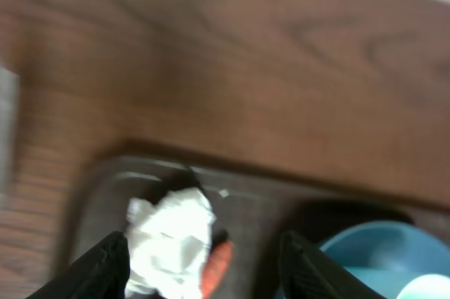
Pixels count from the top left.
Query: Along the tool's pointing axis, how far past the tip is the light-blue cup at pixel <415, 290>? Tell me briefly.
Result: Still 55 mm.
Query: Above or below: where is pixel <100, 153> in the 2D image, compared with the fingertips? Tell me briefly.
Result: In the 2D image, pixel <100, 153> is above the fingertips.
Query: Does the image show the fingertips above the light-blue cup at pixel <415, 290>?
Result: Yes.
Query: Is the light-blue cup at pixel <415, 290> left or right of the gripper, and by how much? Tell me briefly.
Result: Probably 133 mm right.
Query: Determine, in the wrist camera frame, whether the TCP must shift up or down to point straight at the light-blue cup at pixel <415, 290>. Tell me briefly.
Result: Down from the camera's view.
